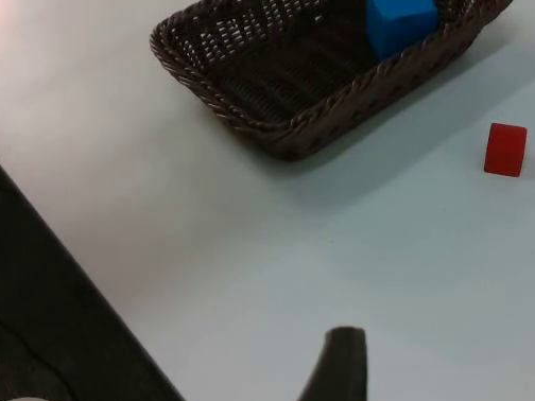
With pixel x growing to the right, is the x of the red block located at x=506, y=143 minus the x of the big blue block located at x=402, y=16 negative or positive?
positive
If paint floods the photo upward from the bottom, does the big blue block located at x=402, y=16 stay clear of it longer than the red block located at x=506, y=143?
yes
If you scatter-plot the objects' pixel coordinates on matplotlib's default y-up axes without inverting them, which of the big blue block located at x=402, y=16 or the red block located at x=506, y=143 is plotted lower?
the big blue block
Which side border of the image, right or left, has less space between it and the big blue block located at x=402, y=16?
right
